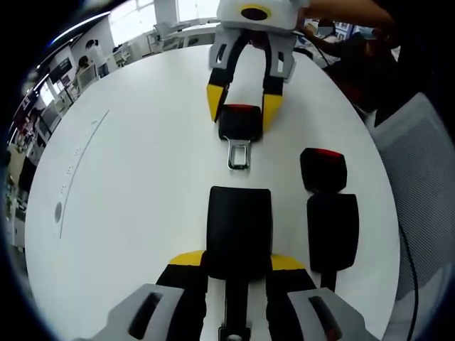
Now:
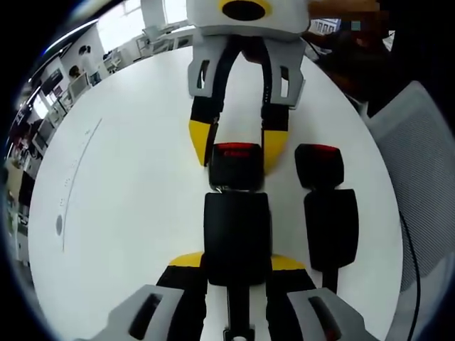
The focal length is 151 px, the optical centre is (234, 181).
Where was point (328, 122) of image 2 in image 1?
[334, 128]
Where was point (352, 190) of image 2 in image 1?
[354, 195]
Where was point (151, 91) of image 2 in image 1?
[160, 87]
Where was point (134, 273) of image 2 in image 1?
[133, 266]
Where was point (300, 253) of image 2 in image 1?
[300, 253]
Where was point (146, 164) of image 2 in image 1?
[152, 158]
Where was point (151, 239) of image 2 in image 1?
[153, 233]
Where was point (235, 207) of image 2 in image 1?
[241, 205]
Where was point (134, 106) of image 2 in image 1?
[142, 99]
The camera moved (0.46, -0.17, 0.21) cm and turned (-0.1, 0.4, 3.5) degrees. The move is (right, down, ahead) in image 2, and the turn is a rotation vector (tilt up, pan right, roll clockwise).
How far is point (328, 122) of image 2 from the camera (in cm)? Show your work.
Same point in image 1: (334, 128)
Lens distortion: too large to triangulate
Depth by eye ≈ 19.5 cm
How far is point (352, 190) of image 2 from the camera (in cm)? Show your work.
Same point in image 1: (354, 195)
Lens distortion: too large to triangulate
Depth by eye ≈ 11.4 cm
